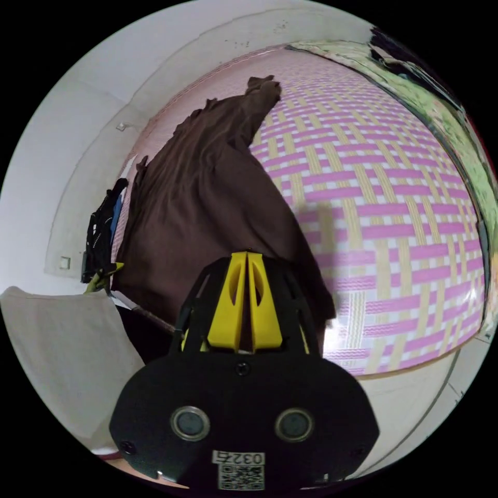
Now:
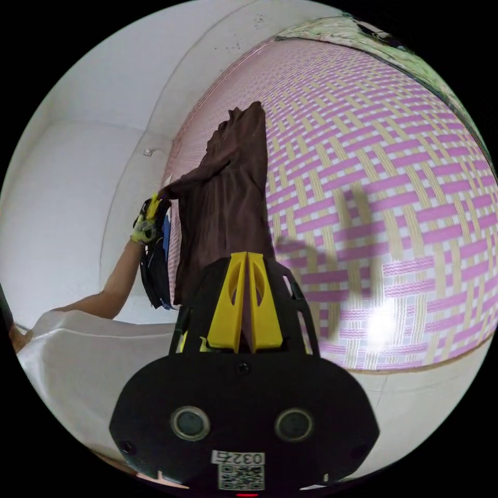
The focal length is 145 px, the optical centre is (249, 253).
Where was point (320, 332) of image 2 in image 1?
hidden
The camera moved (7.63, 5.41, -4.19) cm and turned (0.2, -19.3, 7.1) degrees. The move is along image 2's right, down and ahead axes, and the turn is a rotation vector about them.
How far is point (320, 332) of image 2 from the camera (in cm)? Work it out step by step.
Match in image 1: hidden, so can't triangulate
Estimated depth ≈ 14.2 cm
